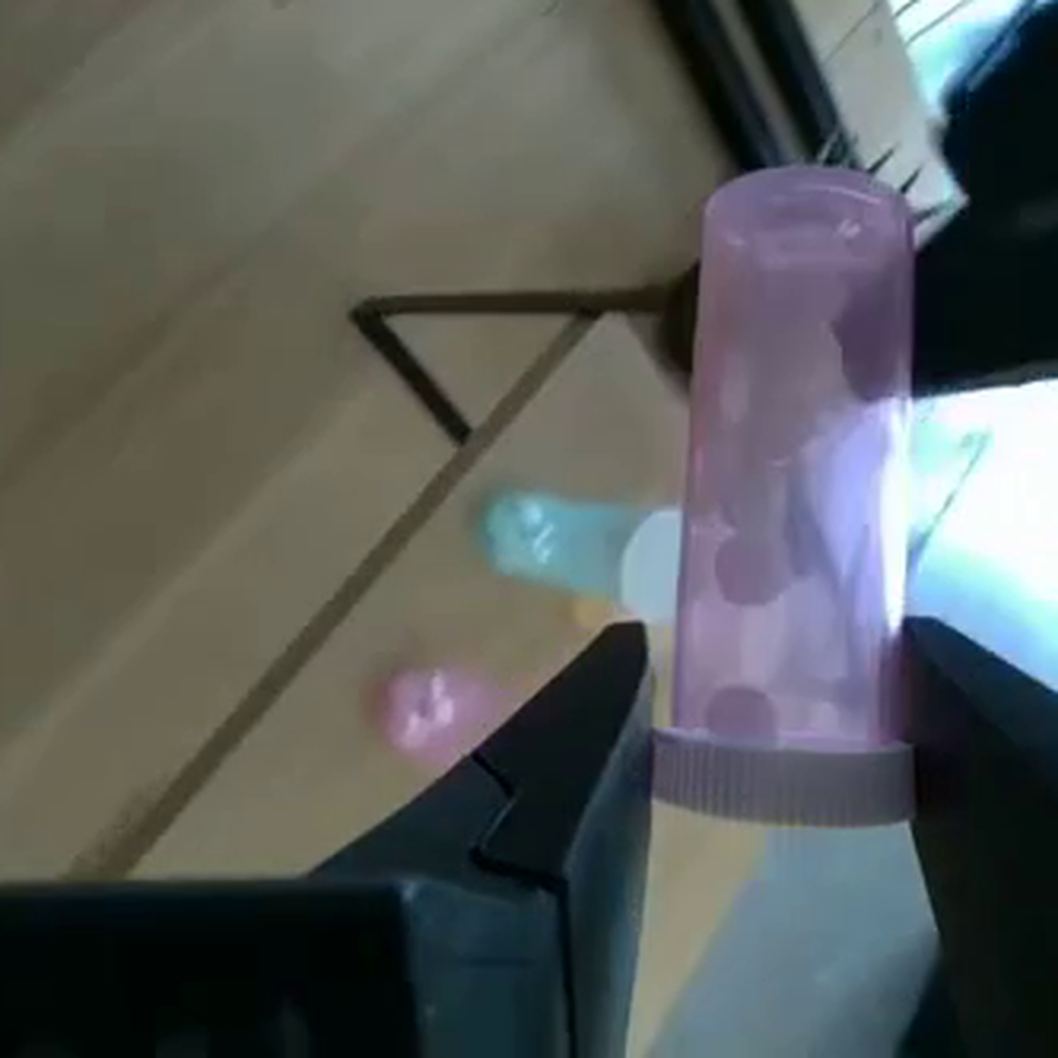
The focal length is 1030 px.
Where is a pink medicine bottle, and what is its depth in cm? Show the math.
Pixel: (795, 459)
Opposite edges: (784, 166), (784, 824)
Size in pixels = 824 - 166 = 658 px
True size ≈ 7.6 cm
Distance = focal length · true size / size in pixels = 1030 · 7.6 / 658 = 11.9 cm
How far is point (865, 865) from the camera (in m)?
2.313
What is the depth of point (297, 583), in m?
0.397
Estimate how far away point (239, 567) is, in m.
0.380
